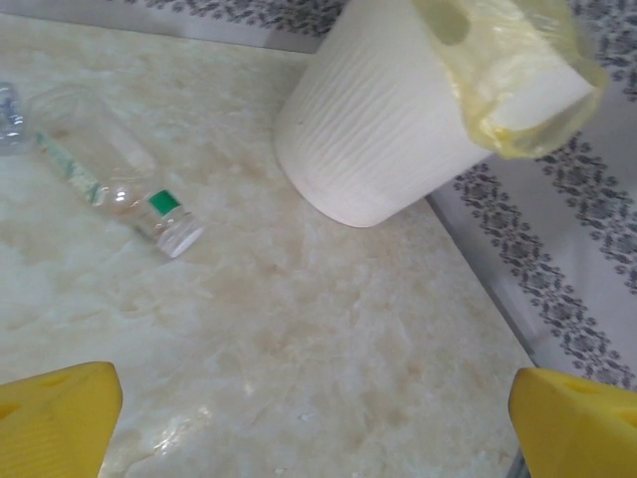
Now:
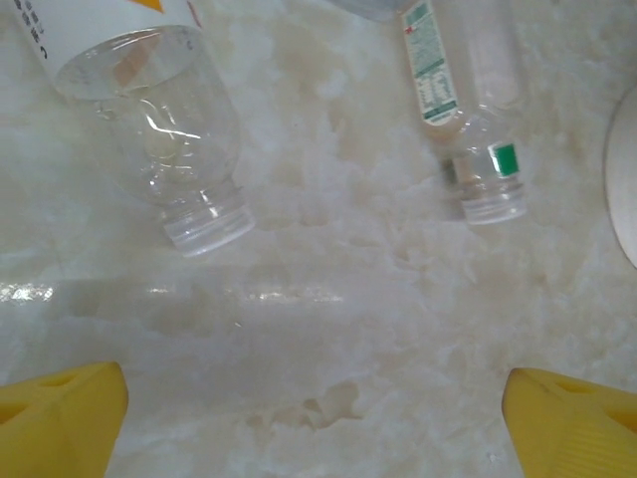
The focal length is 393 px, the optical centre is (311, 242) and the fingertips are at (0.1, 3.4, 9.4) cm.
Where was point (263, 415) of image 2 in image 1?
out of view
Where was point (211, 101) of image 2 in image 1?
out of view
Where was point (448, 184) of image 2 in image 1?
[146, 240]
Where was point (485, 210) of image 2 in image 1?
[170, 242]
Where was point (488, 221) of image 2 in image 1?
[178, 249]
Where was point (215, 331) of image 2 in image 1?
out of view
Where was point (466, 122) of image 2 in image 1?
[117, 193]
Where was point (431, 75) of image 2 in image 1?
[74, 173]
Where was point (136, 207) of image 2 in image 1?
out of view
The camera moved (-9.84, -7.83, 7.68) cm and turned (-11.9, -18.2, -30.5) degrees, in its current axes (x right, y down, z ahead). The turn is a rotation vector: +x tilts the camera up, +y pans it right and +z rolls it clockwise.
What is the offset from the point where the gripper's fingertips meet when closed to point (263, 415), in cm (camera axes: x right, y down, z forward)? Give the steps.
Same point in image 1: out of view, so can't triangulate
Depth by eye: about 22.7 cm
Right of the camera = (x - centre x) * depth / focal length = (263 - 311) * 22.7 / 393 = -2.8 cm
Down from the camera = (y - centre y) * depth / focal length = (415 - 242) * 22.7 / 393 = 10.0 cm
From the fingertips = (right, down, depth) - fingertips = (-2.8, 10.0, 22.7) - (0.1, 3.4, 9.4) = (-2.9, 6.6, 13.3) cm
Is that point where the fingertips would close? no
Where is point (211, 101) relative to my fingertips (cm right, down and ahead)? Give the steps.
Same point in image 1: out of view, so can't triangulate
Depth by eye: about 21.8 cm
Right of the camera = (x - centre x) * depth / focal length = (211 - 311) * 21.8 / 393 = -5.5 cm
Down from the camera = (y - centre y) * depth / focal length = (101 - 242) * 21.8 / 393 = -7.8 cm
From the fingertips = (right, down, depth) - fingertips = (-5.5, -7.8, 21.8) - (0.1, 3.4, 9.4) = (-5.6, -11.2, 12.4) cm
Is that point where the fingertips would close? no
